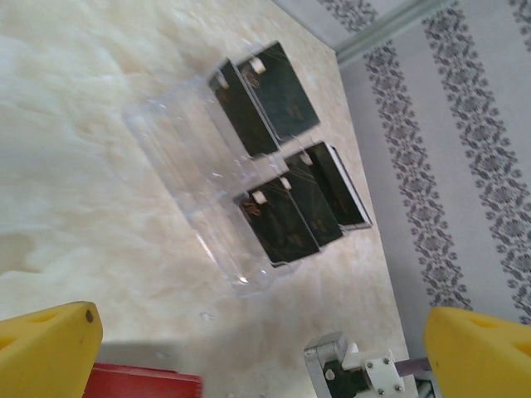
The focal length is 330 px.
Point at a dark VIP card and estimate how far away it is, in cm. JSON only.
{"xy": [227, 83], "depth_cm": 31.3}
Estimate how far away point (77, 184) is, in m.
0.238
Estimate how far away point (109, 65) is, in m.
0.286
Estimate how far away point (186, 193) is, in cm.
31.0
